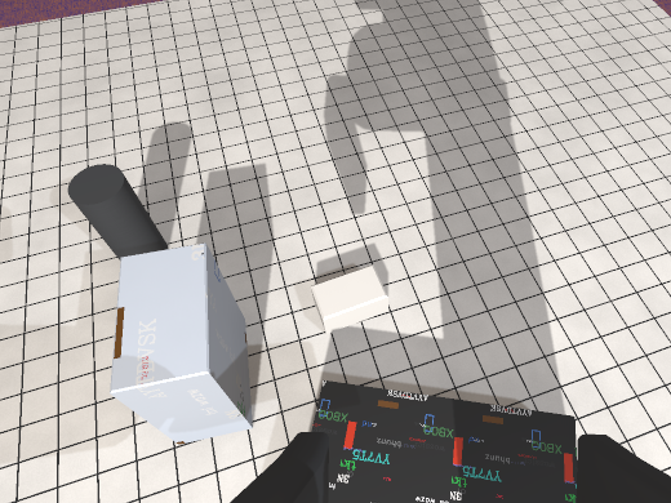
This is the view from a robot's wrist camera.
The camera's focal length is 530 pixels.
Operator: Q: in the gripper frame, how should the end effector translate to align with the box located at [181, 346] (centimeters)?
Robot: Move 10.4 cm left and 1.8 cm up to align with the box located at [181, 346].
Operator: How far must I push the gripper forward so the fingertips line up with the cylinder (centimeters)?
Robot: 15.0 cm forward.
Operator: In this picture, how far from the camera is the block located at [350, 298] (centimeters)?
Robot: Around 30.7 cm.
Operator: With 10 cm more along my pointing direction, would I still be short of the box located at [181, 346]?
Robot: Nope.
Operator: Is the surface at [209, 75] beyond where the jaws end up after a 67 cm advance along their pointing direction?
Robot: Nope.
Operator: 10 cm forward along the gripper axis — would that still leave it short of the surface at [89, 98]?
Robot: Yep.
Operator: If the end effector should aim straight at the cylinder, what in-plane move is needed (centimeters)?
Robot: 16.8 cm left and 7.9 cm up in the gripper's frame.
